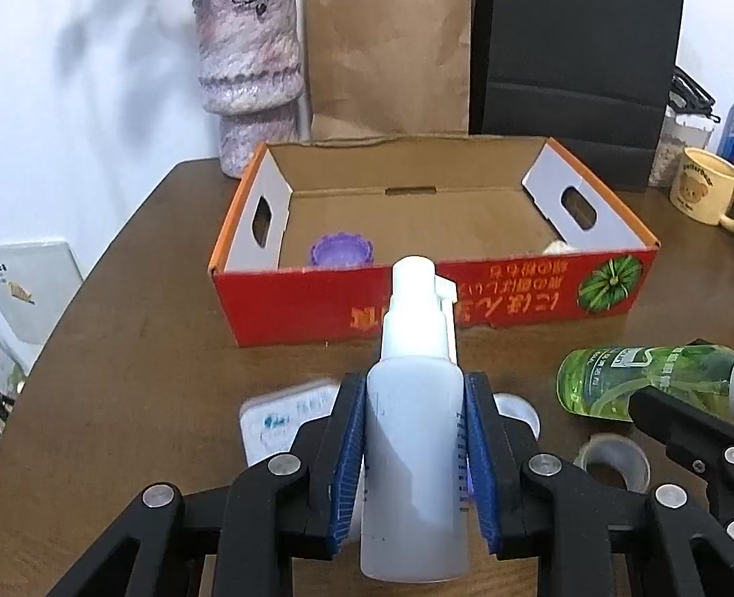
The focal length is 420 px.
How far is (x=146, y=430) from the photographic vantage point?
247 millimetres

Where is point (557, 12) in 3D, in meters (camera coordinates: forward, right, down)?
(0.353, 0.202, -0.314)

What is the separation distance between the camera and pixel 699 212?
416 millimetres

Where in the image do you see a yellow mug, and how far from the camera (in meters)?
(709, 188), 0.391 meters

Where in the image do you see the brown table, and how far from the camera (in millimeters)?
[142, 361], 292 millimeters

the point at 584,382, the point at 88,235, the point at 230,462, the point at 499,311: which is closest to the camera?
the point at 584,382

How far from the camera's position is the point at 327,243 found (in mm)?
358

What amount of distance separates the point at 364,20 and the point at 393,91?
0.096 metres

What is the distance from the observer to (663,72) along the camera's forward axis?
0.371m

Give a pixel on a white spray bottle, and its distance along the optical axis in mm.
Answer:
(415,444), 101 mm

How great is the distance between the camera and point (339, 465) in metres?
0.084

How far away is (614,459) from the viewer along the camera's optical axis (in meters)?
0.203

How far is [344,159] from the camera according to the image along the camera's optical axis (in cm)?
43.8

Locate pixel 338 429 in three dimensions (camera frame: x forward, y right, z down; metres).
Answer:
(0.095, -0.007, 0.030)

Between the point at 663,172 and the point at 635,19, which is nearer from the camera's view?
the point at 635,19

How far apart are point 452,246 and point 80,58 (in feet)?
2.090

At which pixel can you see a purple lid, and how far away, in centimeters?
(340, 251), 34.8 centimeters

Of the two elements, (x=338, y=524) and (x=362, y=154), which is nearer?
(x=338, y=524)

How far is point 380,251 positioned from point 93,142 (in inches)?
22.04

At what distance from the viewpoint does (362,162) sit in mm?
441

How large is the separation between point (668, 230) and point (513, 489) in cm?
48.6

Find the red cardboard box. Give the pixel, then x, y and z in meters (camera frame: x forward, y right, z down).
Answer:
[485,295], at (0.280, 0.080, -0.002)
